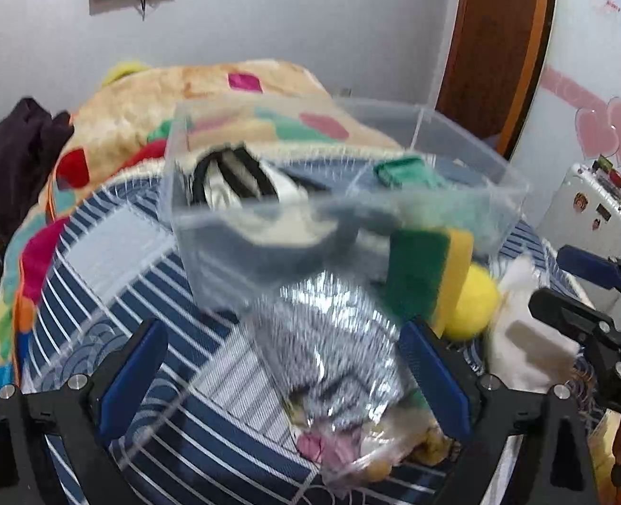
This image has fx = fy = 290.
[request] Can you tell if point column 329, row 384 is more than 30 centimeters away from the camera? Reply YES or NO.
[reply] NO.
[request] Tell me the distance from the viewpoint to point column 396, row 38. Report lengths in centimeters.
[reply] 149.6 centimeters.
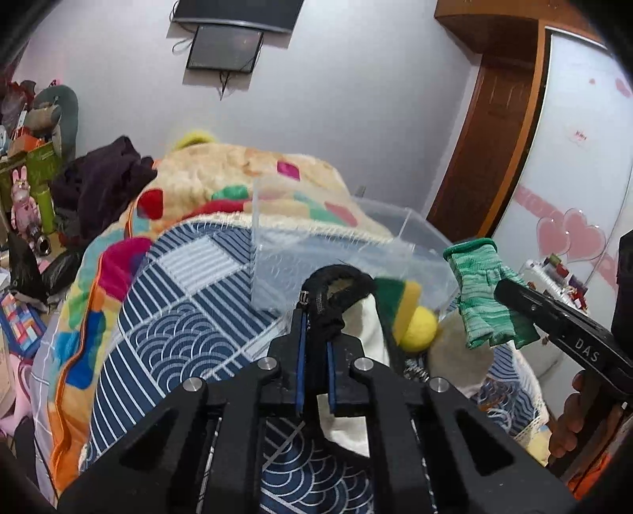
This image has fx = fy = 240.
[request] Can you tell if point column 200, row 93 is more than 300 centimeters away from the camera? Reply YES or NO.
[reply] NO.
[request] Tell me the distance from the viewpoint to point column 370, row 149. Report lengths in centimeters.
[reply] 173.6 centimeters.
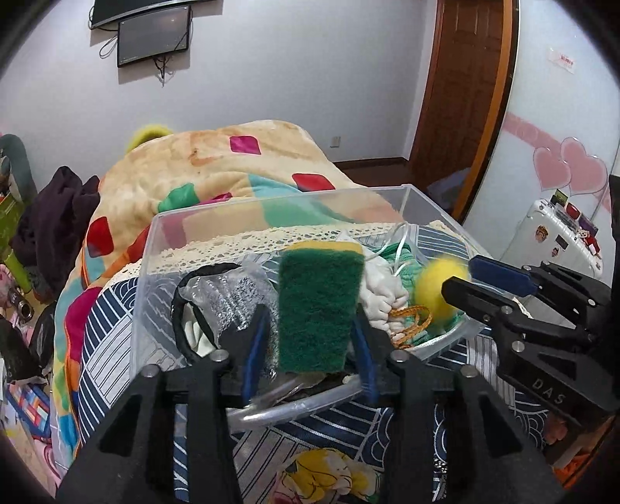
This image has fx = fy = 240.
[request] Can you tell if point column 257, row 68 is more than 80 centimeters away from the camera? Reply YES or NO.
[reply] YES.
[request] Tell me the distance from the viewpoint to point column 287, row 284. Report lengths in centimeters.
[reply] 10.0 centimeters.
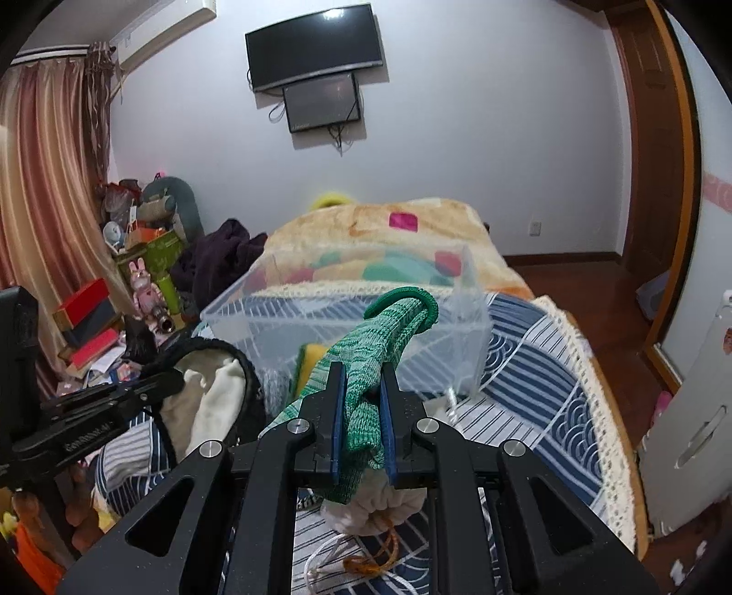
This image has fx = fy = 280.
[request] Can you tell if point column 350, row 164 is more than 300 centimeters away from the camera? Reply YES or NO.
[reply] NO.
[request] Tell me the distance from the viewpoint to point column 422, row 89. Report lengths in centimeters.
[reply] 117.5 centimeters.
